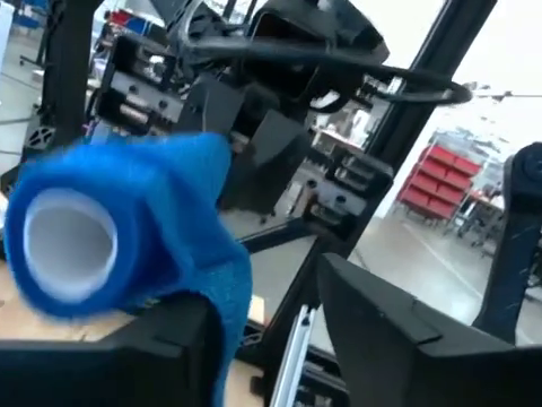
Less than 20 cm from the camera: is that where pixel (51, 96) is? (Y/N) N
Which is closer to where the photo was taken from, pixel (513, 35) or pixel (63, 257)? pixel (63, 257)
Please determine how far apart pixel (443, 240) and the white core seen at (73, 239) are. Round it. 600 cm
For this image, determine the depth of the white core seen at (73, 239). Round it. 8 cm
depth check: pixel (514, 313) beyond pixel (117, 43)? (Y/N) Y
